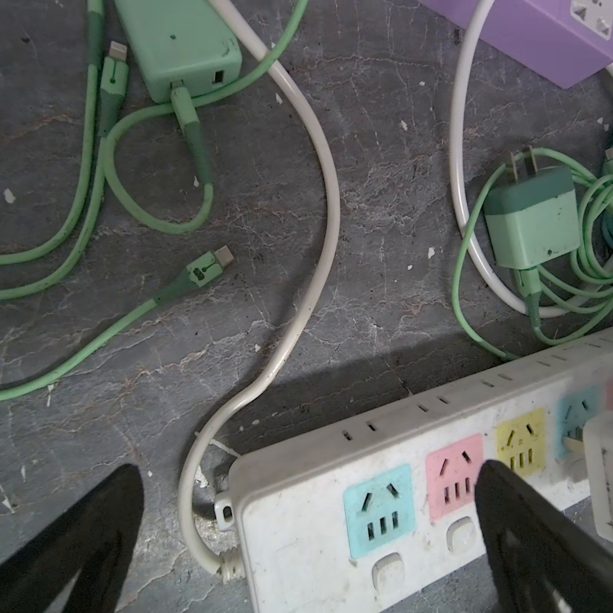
**Question:** Would the green charger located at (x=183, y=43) have a smaller row number than the white power strip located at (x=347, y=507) in an image array where row 0 is the top?
**Answer:** yes

**Question:** Shifting my gaze from the white power strip to the green charger in this shot, do my eyes move left or right?
**Answer:** left

**Question:** Using pixel coordinates with the origin at the top-left corner, does the white power strip have a smaller x value than the green charger?
**Answer:** no

**Question:** If this photo were flipped upside down, would the white power strip appear below the green charger?
**Answer:** no

